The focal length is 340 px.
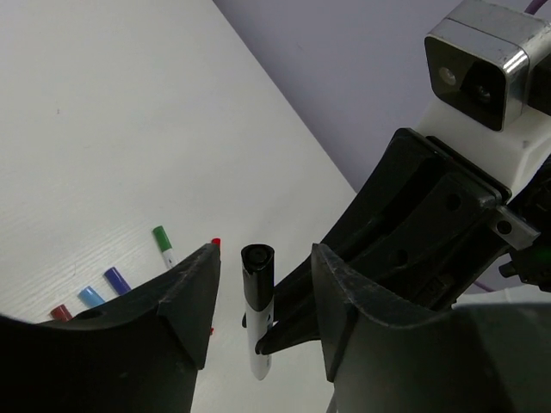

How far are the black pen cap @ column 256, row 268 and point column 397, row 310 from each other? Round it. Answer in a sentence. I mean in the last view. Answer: That's roughly 6 cm.
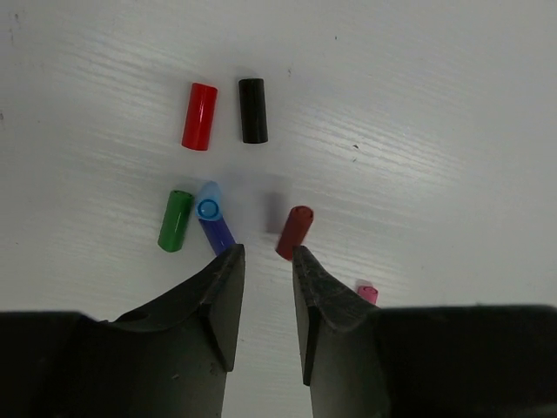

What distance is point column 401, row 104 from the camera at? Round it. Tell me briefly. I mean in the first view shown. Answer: Roughly 68 cm from the viewpoint.
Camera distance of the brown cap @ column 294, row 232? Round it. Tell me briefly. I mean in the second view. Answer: 19 cm from the camera.
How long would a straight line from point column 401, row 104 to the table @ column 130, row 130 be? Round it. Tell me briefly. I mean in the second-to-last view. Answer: Looks like 51 cm.
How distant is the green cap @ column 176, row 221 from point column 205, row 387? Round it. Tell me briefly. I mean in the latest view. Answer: Best guess: 11 cm.
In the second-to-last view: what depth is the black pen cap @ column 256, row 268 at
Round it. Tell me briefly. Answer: Close to 12 cm.
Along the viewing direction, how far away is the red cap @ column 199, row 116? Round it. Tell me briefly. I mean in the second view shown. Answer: Approximately 16 cm.
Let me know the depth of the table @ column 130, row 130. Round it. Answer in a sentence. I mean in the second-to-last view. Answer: That's 43 cm.
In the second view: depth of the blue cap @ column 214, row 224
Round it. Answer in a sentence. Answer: The camera is 18 cm from the blue cap @ column 214, row 224.
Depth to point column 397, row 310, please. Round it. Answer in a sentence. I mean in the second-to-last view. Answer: I'd say 7 cm.
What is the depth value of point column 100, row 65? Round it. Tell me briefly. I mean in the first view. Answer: Depth: 44 cm.
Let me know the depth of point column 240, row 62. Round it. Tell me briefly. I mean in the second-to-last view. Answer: Estimated at 67 cm.
